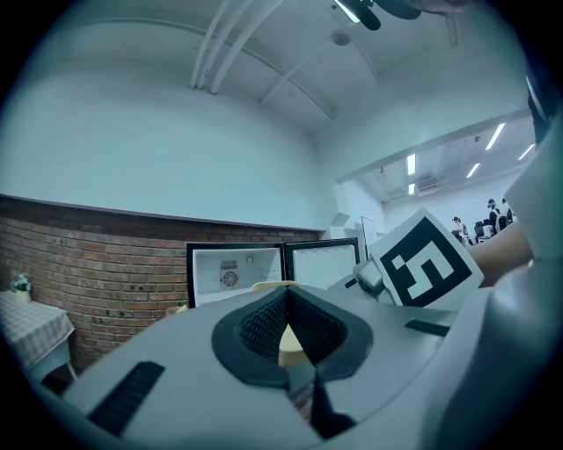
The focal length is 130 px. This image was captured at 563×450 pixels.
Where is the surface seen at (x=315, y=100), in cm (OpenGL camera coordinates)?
(47.1, 178.6, -150.2)

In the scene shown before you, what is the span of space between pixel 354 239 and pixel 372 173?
389.9 centimetres

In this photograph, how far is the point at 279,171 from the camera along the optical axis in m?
1.43

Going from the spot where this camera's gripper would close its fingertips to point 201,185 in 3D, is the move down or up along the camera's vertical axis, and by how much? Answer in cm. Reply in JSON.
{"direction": "up", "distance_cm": 32.2}

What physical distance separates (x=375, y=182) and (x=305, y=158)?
348.1cm

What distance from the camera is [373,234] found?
2.81m

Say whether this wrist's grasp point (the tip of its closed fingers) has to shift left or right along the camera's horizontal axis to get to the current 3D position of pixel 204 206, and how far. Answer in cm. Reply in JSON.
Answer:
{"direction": "left", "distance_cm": 56.4}

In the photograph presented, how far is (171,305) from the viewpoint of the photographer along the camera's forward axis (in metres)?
0.65

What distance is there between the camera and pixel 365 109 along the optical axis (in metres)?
1.39

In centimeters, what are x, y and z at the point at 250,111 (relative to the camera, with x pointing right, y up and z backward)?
(-40.1, 137.1, -132.1)

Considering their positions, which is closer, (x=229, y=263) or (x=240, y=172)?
(x=229, y=263)

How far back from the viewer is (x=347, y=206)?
190.1 centimetres

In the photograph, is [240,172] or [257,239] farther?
[257,239]

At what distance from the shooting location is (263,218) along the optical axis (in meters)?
1.17

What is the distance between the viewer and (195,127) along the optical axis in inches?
34.22

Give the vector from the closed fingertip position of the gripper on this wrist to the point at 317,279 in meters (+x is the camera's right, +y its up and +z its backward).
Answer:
(0.161, -0.231, -0.507)

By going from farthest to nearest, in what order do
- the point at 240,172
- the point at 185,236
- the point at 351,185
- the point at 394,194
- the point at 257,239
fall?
the point at 394,194 > the point at 351,185 > the point at 257,239 > the point at 240,172 > the point at 185,236

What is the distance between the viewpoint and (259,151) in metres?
1.30

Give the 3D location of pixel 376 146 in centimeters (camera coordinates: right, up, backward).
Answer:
(118.6, 96.8, -133.5)

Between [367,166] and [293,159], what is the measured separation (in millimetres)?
982

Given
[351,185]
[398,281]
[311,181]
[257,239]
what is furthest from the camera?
[351,185]

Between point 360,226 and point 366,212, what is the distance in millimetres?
945

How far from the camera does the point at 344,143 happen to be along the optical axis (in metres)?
1.70

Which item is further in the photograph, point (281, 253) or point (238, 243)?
point (281, 253)

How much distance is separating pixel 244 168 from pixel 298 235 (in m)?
0.97

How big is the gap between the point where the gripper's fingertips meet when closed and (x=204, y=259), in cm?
65.5

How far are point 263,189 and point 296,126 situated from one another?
155.3cm
